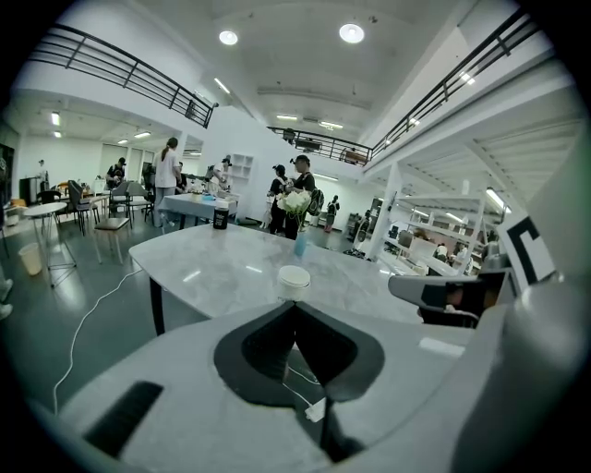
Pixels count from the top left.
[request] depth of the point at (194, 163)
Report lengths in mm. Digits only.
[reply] 3920
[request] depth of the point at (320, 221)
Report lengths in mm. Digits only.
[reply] 5576
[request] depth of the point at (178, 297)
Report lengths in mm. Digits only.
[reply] 247
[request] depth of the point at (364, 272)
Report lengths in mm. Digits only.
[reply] 661
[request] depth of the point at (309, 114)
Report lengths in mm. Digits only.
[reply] 4826
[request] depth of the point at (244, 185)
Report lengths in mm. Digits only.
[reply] 3727
